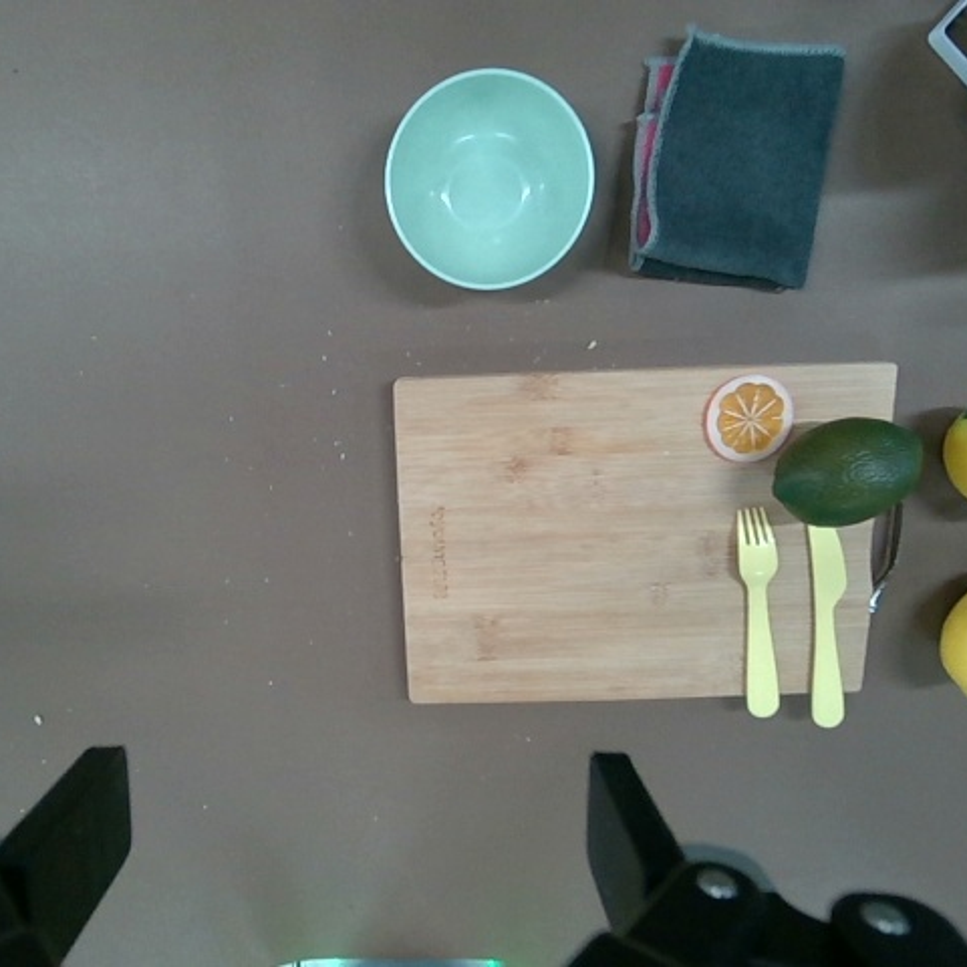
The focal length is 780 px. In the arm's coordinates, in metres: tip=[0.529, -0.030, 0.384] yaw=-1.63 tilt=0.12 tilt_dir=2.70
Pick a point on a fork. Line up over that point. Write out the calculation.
Fork: pixel (760, 563)
Where the gripper would land: (420, 451)
Offset right in the image ≈ 0.229 m
Offset up in the image ≈ -0.077 m
Image right, in the arm's axes = (cos(yaw), sin(yaw)) = (cos(-1.63), sin(-1.63)) = (-0.059, -0.998)
Image up, in the arm's axes = (-sin(yaw), cos(yaw)) = (0.998, -0.059)
Move = offset right * image right + offset up * image up = 0.229 * (-0.059, -0.998) + (-0.077) * (0.998, -0.059) = (-0.090, -0.224) m
Target = tip + move = (0.529, -0.030) + (-0.090, -0.224) = (0.439, -0.254) m
Distance to move = sqrt((-0.090)^2 + (-0.224)^2) = 0.241 m
Lined up already (within 0.02 m)? 0.241 >= 0.02, so no
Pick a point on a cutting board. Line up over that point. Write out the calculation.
Cutting board: pixel (567, 498)
Where the gripper would land: (420, 451)
Offset right in the image ≈ 0.099 m
Offset up in the image ≈ -0.033 m
Image right, in the arm's axes = (cos(yaw), sin(yaw)) = (cos(-1.63), sin(-1.63)) = (-0.059, -0.998)
Image up, in the arm's axes = (-sin(yaw), cos(yaw)) = (0.998, -0.059)
Move = offset right * image right + offset up * image up = 0.099 * (-0.059, -0.998) + (-0.033) * (0.998, -0.059) = (-0.039, -0.097) m
Target = tip + move = (0.529, -0.030) + (-0.039, -0.097) = (0.490, -0.127) m
Distance to move = sqrt((-0.039)^2 + (-0.097)^2) = 0.105 m
Lined up already (within 0.02 m)? 0.105 >= 0.02, so no
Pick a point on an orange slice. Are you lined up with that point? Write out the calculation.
Orange slice: pixel (750, 407)
Where the gripper would land: (420, 451)
Offset right in the image ≈ 0.216 m
Offset up in the image ≈ 0.029 m
Image right, in the arm's axes = (cos(yaw), sin(yaw)) = (cos(-1.63), sin(-1.63)) = (-0.059, -0.998)
Image up, in the arm's axes = (-sin(yaw), cos(yaw)) = (0.998, -0.059)
Move = offset right * image right + offset up * image up = 0.216 * (-0.059, -0.998) + 0.029 * (0.998, -0.059) = (0.016, -0.217) m
Target = tip + move = (0.529, -0.030) + (0.016, -0.217) = (0.545, -0.247) m
Distance to move = sqrt(0.016^2 + (-0.217)^2) = 0.218 m
Lined up (within 0.02 m)? 0.218 >= 0.02, so no
